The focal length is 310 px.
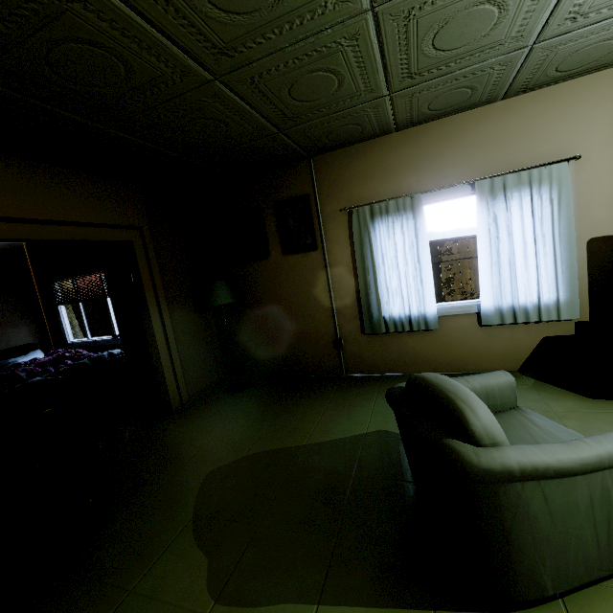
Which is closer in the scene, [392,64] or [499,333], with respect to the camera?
[392,64]

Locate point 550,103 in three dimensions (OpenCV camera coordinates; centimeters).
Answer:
(231, -192, 290)

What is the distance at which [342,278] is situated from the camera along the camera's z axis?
12.8ft

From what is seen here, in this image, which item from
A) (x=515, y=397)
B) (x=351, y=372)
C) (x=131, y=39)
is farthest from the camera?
(x=351, y=372)

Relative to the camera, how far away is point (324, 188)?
3.76 m

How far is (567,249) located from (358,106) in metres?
2.45

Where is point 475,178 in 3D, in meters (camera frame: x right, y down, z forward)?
(1.77, -1.34, 3.21)

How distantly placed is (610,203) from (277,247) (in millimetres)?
3485

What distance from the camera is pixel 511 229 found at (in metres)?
3.13

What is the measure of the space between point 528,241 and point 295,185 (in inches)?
105

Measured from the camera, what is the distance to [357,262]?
374 cm

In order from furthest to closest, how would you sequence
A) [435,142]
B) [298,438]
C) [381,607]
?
[435,142] → [298,438] → [381,607]

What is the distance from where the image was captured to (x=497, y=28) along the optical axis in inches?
76.4

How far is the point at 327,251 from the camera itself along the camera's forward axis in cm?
389

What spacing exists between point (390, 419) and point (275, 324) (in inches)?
81.7

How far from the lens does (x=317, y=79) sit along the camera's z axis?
216 centimetres

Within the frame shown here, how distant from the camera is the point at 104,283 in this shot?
517 centimetres

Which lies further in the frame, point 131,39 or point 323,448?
point 323,448

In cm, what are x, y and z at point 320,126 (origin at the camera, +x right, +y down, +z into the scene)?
(13, -172, 293)

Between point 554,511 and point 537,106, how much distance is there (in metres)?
3.47

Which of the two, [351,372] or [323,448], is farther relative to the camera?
[351,372]

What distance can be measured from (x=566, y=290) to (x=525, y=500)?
2.81m

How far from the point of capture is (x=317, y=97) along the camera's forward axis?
2.40m
